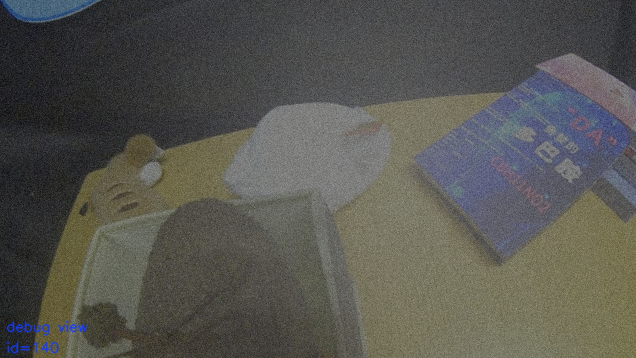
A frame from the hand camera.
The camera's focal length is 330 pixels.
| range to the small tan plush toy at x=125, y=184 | 0.432 m. |
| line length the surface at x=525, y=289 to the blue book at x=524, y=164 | 0.156 m. |
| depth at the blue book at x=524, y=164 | 0.321 m. |
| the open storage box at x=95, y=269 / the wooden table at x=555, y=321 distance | 0.438 m. |
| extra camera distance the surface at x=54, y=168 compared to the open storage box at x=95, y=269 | 0.355 m. |
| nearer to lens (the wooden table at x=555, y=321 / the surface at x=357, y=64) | The wooden table at x=555, y=321. |
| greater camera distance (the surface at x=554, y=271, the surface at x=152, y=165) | The surface at x=152, y=165. |
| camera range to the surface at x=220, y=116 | 0.581 m. |
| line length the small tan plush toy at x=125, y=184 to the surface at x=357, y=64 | 0.432 m. |
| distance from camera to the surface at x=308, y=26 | 0.474 m. |
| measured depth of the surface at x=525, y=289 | 0.280 m. |
